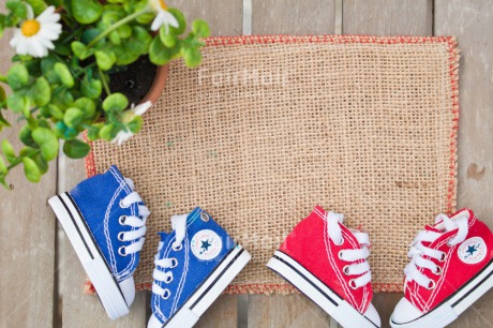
I'd like to know the distance between the blue baby sneaker at 105,234 and the white rubber toe cap at 404,312. Reply in plain English.
=> They're about 9.6 in apart.
How far back from the lens is the white rubber toe cap at 404,312? Reply in plain English.
=> Close to 26.0 in.
Estimate the camera's range to the terracotta flower pot at 158,84. Reply in plain English.
=> Estimated at 23.8 in.
Camera distance of the point at 407,25? Reply in plain English.
=> Close to 27.1 in.
